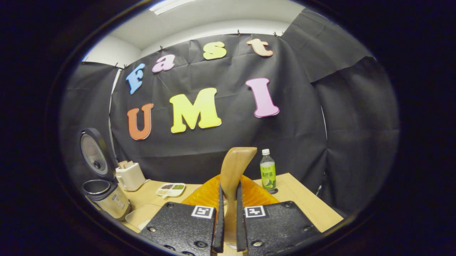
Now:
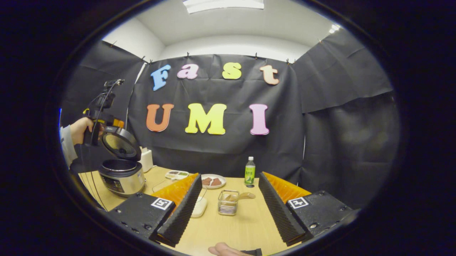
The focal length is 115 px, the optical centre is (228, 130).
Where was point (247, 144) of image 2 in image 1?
[254, 131]
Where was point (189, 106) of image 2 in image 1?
[171, 99]
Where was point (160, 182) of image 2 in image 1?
[150, 202]
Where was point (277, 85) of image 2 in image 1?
[272, 56]
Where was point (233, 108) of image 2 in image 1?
[225, 89]
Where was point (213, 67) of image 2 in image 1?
[191, 51]
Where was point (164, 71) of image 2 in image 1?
[139, 70]
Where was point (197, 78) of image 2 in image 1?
[174, 67]
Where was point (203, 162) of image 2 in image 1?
[202, 168]
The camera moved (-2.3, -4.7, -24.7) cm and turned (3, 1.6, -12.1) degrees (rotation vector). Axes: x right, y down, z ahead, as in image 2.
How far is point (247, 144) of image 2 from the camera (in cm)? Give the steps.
In image 1: (254, 131)
Lens distortion: small
Without the rotation = (254, 131) rotated by (-3, -1.6, 12.1) degrees = (249, 142)
Shift in x = 249 − 247 = 2 px, too small to triangulate
Estimated depth ≈ 92.1 cm
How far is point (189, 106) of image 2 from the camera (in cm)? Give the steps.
In image 1: (171, 99)
Lens distortion: too large to triangulate
Estimated depth ≈ 97.0 cm
